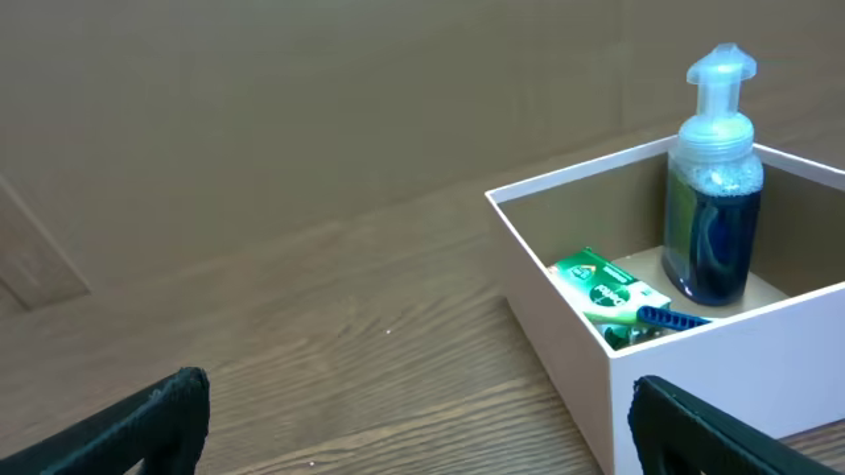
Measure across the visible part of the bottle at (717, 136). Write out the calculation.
Physical size ≈ 17.7 cm
Endpoints: (708, 305), (722, 45)
Apparent size = sqrt((722 - 708)^2 + (305 - 45)^2) = 260 px
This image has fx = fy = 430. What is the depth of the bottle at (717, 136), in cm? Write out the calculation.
Distance = focal length * physical size / apparent size = 430 * 17.7 / 260 = 29.3 cm
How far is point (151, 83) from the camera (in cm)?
50.0
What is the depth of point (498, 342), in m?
0.338
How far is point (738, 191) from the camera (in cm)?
26.4
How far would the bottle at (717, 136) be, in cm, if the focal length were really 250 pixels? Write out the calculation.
Distance = focal length * physical size / apparent size = 250 * 17.7 / 260 = 17.0 cm
